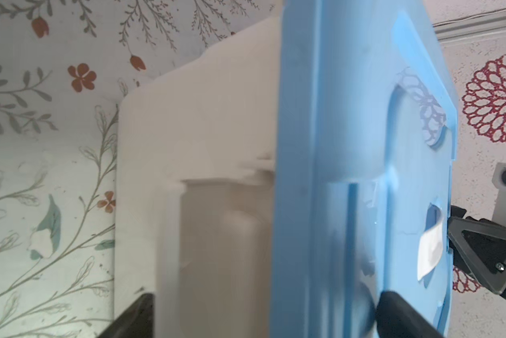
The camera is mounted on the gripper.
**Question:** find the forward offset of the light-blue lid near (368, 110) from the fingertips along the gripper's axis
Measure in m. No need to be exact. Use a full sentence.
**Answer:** The remaining forward travel before the fingers are even with the light-blue lid near (368, 110) is 0.01 meters.

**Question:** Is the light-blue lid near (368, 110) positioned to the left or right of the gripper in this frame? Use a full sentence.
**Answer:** The side of the gripper that the light-blue lid near (368, 110) is on is the right.

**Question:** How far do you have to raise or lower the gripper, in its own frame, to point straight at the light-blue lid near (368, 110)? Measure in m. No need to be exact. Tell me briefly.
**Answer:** Go 0.06 meters up.

